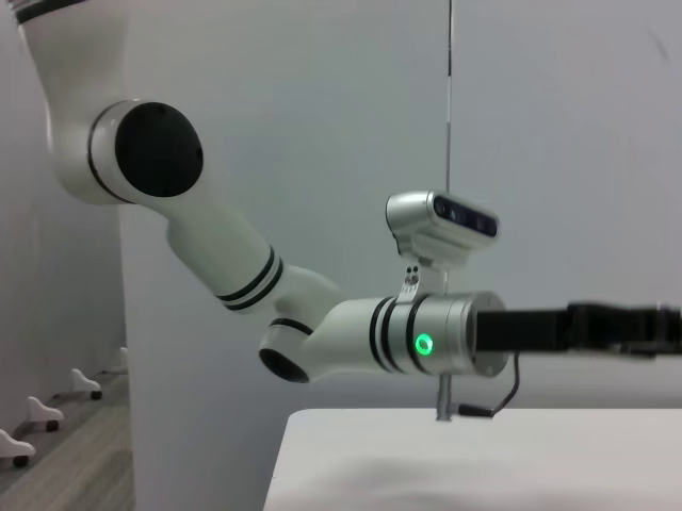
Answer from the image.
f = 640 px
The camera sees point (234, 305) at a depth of 51.9 cm.
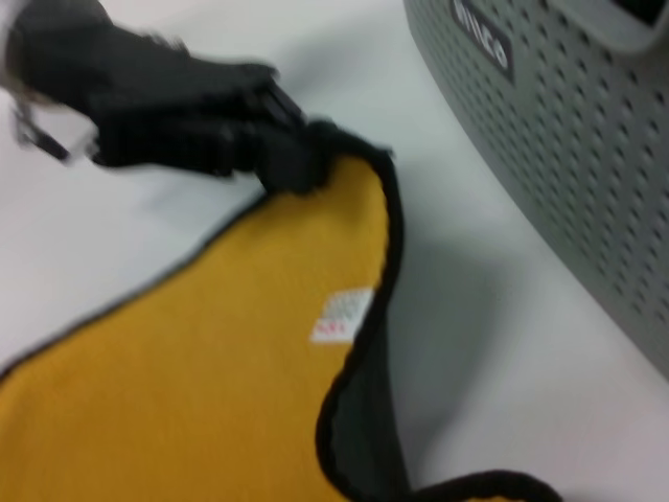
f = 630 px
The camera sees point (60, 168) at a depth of 42.5 cm.
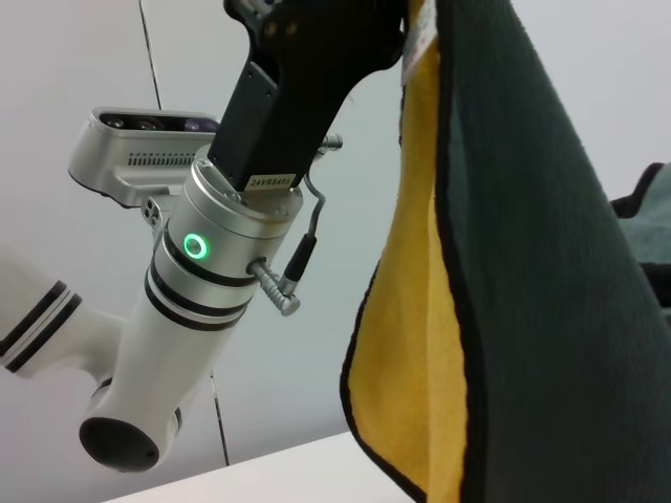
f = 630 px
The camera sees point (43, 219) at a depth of 69.0 cm.
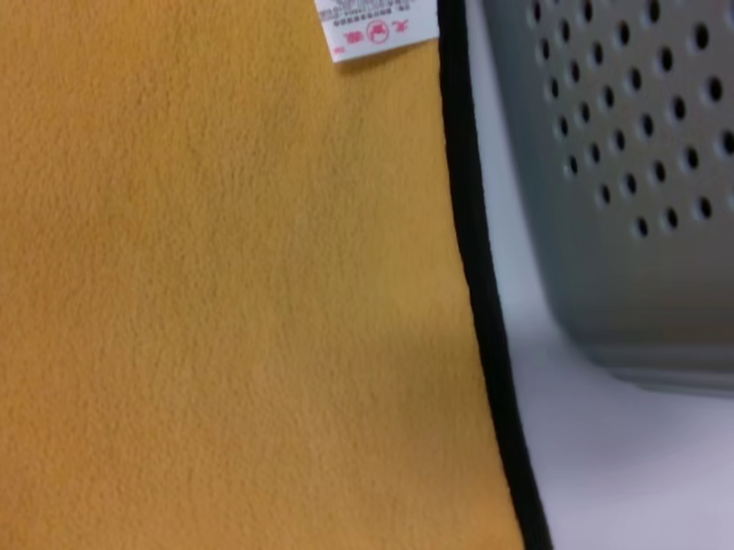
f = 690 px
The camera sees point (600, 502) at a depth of 19.8 cm.
